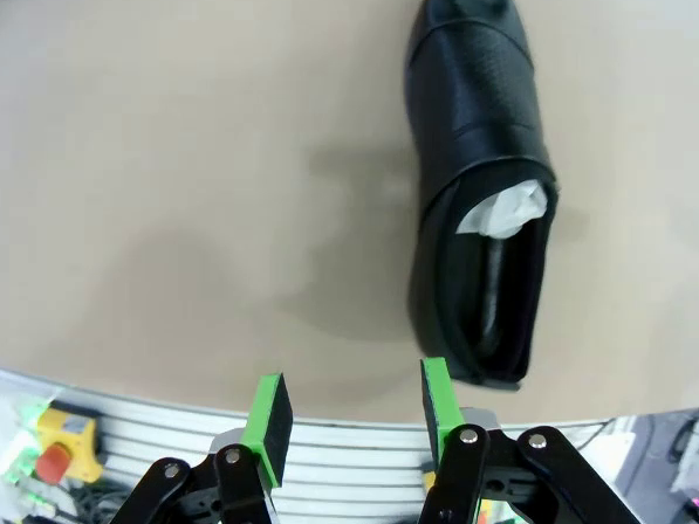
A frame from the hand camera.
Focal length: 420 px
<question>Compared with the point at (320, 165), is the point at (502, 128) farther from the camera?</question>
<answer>No.</answer>
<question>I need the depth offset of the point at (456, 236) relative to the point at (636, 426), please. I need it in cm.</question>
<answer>Just about -30.6 centimeters.</answer>
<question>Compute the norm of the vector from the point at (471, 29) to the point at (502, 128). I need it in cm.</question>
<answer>Around 7.4 centimeters, point to point.</answer>
